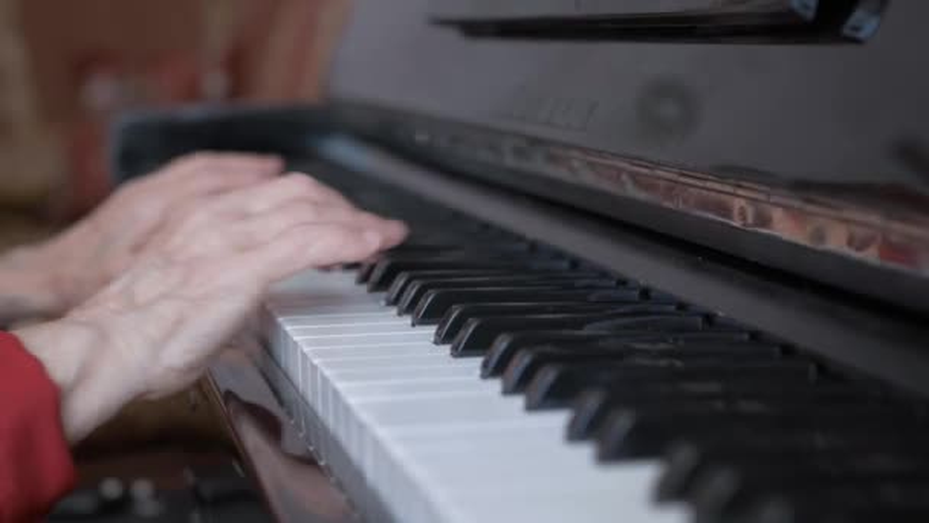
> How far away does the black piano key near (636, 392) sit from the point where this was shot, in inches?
16.2
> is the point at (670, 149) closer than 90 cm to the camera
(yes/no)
yes
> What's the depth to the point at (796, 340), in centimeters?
45.4
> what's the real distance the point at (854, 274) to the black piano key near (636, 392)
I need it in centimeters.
6.8
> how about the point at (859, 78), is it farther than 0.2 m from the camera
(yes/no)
yes
